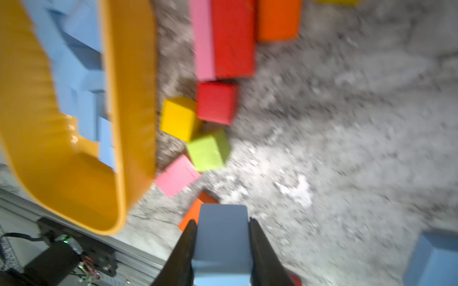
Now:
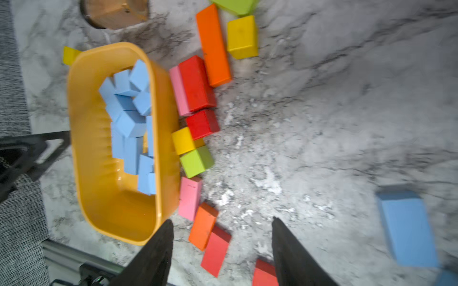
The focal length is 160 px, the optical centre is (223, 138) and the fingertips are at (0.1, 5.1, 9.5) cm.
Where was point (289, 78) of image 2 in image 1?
[389, 63]
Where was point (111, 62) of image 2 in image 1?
out of view
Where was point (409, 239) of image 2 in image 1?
out of view
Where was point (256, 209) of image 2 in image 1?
[272, 214]
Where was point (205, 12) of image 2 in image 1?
out of view
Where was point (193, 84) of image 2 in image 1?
[232, 30]
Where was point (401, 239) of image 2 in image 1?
out of view
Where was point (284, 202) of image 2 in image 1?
[309, 216]
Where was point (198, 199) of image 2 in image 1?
[199, 188]
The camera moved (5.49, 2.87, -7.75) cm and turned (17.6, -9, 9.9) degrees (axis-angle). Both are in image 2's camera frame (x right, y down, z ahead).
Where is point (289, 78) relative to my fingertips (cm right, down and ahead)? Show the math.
Match in image 1: (389, 63)
Lens distortion: small
Corrected for the turn = (389, 63) rotated by (-17.6, 9, -9.9) degrees = (411, 79)
Shift in x = 411 − 289 = 122 px
Pixels from centre = 411 − 223 = 188 px
Depth = (focal length × move right − pixels from centre × move ahead) / shift = (160 × 5.49 − 188 × (-7.75)) / 122 = (878.4 − (-1457)) / 122 = 2335.4 / 122 = 19.1 cm
Right of the camera ≈ 7.9 cm
Down from the camera ≈ -6.8 cm
Offset = (right, down, depth) − fingertips = (7.9, -6.8, 19.1) − (0.1, 5.1, 9.5) = (7.8, -11.9, 9.6) cm
Between the fingers? no
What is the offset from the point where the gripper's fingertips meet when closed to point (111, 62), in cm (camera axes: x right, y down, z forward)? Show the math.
Match in image 1: out of view, so can't triangulate
Depth by eye ≈ 23.3 cm
Right of the camera ≈ -16.2 cm
Down from the camera ≈ -10.4 cm
Offset = (right, down, depth) − fingertips = (-16.2, -10.4, 23.3) − (0.1, 5.1, 9.5) = (-16.3, -15.5, 13.8) cm
Between the fingers? no
